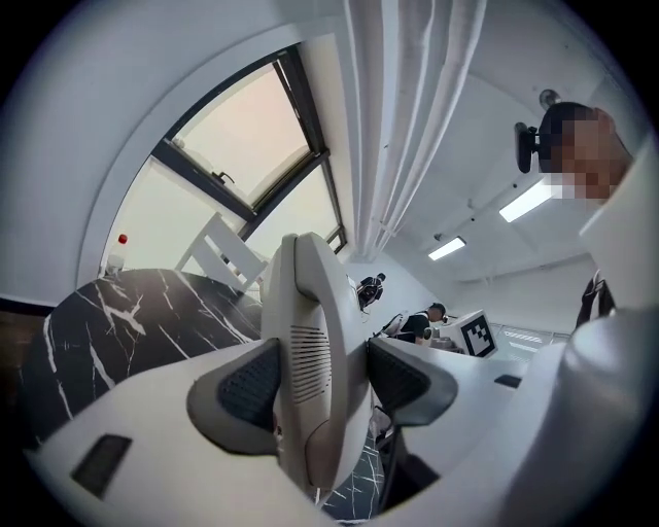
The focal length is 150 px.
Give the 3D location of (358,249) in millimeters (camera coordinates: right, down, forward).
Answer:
(810, -387, 3907)

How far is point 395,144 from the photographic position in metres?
0.91

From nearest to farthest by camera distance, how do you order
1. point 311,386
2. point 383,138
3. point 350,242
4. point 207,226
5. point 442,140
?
point 311,386, point 207,226, point 383,138, point 442,140, point 350,242

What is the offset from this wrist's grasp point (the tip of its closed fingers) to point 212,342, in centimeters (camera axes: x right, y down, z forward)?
(-26.5, 12.1, 17.3)

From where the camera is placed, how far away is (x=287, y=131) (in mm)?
930

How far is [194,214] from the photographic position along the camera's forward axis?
2.713 feet

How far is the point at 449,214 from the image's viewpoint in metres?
2.51

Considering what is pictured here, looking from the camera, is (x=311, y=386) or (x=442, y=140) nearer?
(x=311, y=386)

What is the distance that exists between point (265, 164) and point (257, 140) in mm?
198

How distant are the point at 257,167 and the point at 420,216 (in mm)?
3543

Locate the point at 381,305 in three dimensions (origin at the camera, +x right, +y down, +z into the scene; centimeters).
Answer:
(154.9, 115.5, 422.3)

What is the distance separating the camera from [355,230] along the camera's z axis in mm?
2713

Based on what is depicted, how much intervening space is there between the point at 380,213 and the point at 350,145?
1.14 metres

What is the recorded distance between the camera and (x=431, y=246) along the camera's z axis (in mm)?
3761

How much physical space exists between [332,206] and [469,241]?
2.91 metres

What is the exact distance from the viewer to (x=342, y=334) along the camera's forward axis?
0.299 feet

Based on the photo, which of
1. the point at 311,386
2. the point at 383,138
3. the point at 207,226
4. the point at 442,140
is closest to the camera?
the point at 311,386

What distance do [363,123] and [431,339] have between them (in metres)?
1.41

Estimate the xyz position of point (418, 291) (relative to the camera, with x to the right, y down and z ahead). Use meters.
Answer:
(2.740, 0.813, 4.243)

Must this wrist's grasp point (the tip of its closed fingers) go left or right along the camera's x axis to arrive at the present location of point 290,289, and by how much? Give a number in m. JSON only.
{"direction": "left", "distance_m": 0.032}

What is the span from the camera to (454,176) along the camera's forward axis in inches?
71.99

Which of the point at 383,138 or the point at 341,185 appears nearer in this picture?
the point at 383,138

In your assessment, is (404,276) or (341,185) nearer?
(341,185)

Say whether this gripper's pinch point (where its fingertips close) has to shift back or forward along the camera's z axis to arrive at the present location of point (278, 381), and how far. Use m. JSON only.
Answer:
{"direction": "back", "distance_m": 0.020}

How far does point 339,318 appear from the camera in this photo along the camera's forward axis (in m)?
0.10

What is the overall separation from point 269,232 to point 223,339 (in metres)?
1.40

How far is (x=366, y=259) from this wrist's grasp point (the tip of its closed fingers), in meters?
4.58
